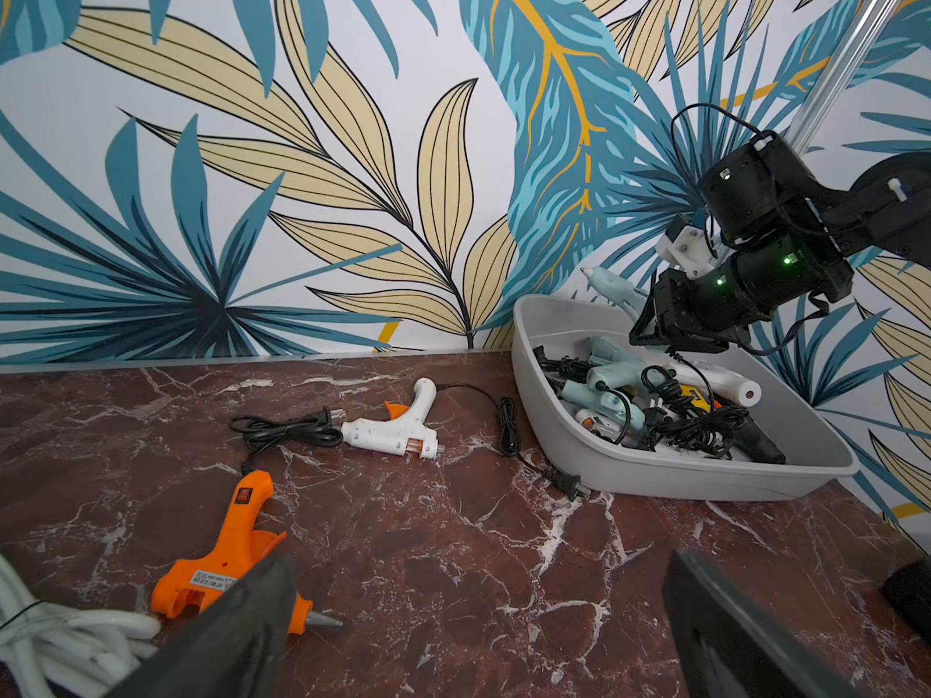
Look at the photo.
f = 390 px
If the white glue gun at [400, 437] and the orange glue gun at [198, 580] were both pushed leftward across the camera's view, which of the white glue gun at [400, 437] or the orange glue gun at [198, 580] would be in the lead?
=> The orange glue gun
Suppose something hits the white glue gun at [400, 437] on the side opposite the orange glue gun at [198, 580]. Does the white glue gun at [400, 437] move left or right in the image?
=> Left
Suppose a lens blur is added that grows stronger with distance from the camera. Which of the white glue gun at [400, 437] or the orange glue gun at [198, 580] would be less blurred?
=> The orange glue gun
